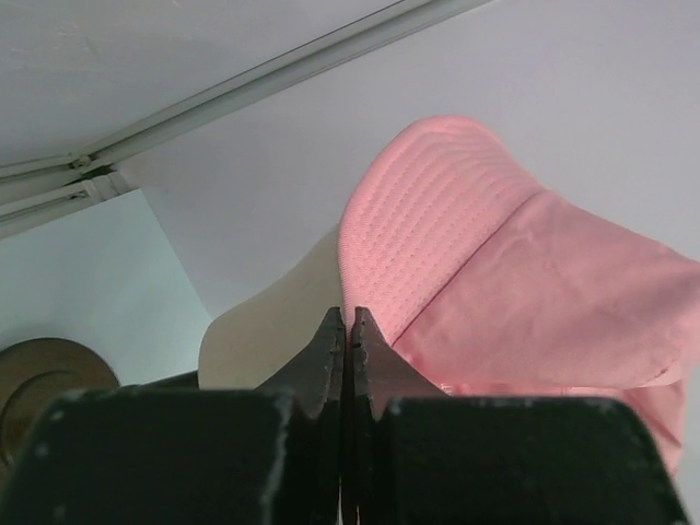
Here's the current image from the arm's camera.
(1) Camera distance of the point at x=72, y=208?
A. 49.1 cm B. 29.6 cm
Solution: A
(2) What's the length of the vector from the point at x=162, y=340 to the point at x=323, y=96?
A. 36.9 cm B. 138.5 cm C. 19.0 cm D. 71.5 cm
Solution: A
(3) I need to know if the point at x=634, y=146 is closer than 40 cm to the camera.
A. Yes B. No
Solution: B
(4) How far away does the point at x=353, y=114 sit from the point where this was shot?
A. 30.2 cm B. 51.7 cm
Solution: B
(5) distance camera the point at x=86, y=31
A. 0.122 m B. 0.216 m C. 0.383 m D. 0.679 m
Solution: B
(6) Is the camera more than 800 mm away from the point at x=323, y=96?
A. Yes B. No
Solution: B
